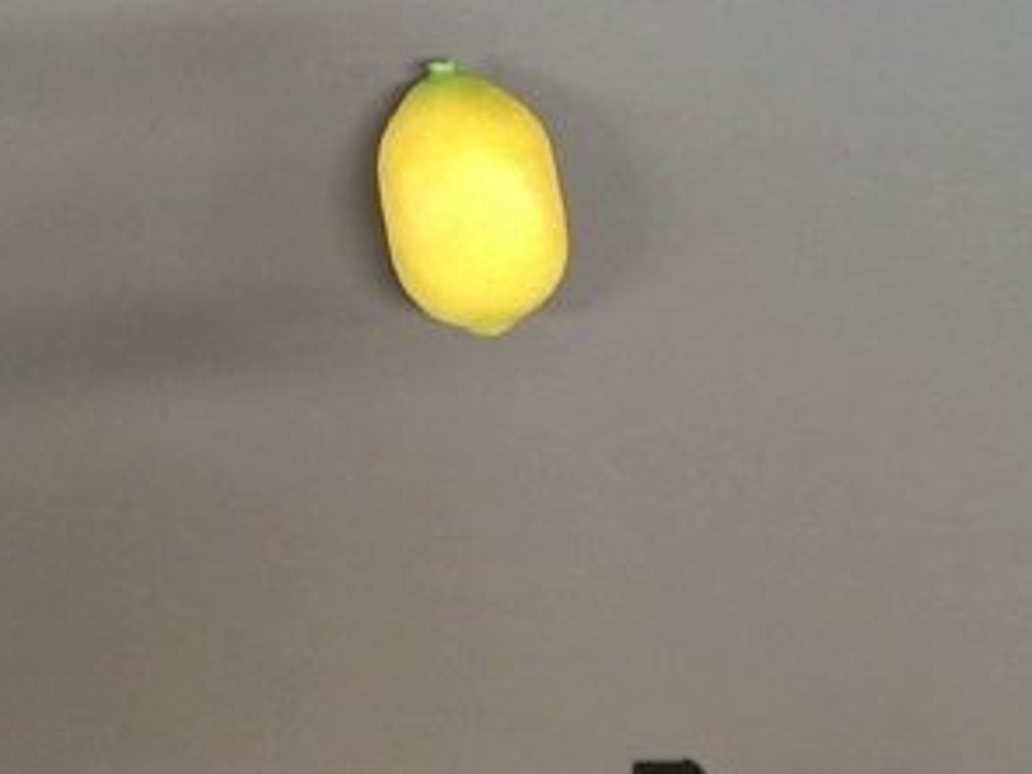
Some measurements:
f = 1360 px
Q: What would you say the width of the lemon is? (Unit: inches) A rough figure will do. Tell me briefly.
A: Around 2 inches across.
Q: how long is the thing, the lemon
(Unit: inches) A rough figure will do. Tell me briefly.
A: Roughly 4 inches at its longest.
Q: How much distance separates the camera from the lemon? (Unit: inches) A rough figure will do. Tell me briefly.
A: Looks like 17 inches.
